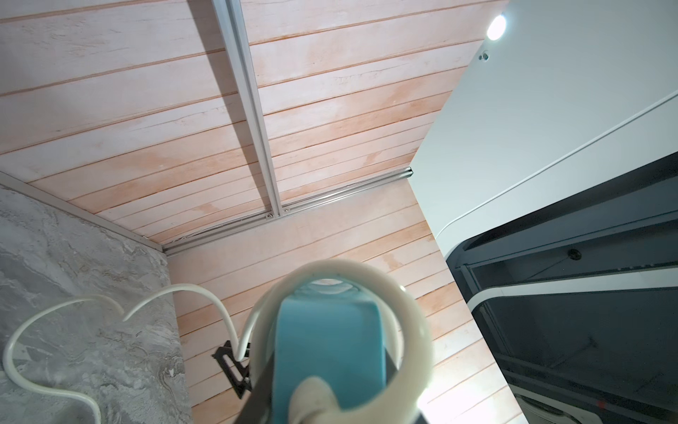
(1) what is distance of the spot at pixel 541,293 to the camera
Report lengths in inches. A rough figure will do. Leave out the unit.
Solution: 69
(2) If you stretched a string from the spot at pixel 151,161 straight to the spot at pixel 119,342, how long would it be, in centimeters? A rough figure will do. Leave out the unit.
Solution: 33
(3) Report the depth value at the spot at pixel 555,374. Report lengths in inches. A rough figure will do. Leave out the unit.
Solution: 84
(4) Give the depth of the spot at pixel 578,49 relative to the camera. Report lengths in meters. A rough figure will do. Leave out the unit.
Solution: 1.10
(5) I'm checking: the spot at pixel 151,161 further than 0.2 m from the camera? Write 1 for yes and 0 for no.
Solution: 1
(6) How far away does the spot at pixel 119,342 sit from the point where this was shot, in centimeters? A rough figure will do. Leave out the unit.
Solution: 45
